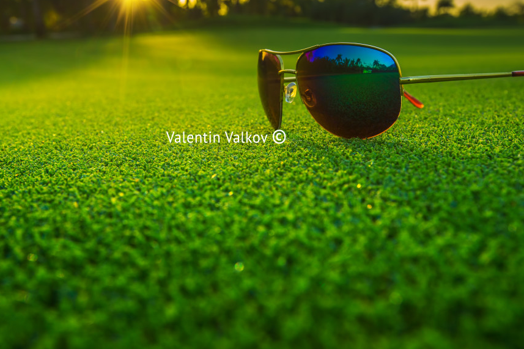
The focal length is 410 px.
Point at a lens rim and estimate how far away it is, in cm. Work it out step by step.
Location: (364, 46)
Opposite edges: (307, 50), (401, 111)
Span in the image = √((401 - 307)² + (111 - 50)²) = 112 px
Physical span ≈ 6.0 cm
Depth = focal length × physical span / span in the image = 410 × 6.0 / 112 = 22.0 cm
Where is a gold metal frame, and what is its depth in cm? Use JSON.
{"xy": [420, 77], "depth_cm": 21.5}
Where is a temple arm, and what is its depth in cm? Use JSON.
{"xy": [484, 76], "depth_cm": 21.6}
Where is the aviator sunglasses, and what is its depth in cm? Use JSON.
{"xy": [350, 86], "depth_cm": 22.9}
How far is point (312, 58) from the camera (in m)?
0.240
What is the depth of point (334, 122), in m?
0.229
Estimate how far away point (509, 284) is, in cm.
11.1
